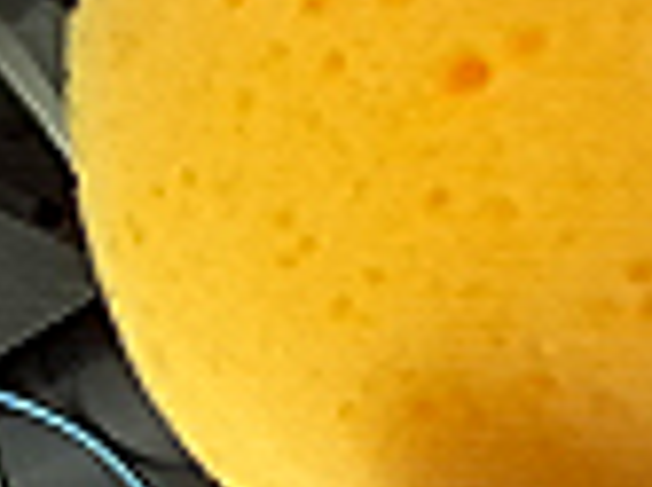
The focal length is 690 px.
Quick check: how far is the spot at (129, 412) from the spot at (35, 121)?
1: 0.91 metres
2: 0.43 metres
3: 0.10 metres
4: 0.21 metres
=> 3
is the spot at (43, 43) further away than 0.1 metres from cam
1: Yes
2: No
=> 1
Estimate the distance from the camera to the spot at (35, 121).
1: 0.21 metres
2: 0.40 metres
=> 1
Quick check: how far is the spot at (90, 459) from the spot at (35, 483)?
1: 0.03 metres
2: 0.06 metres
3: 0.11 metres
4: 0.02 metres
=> 1
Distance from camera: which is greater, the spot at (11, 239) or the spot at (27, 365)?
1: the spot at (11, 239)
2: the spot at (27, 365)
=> 2
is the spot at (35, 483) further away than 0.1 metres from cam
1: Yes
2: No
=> 1
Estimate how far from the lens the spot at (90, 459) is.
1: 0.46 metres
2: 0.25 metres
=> 2
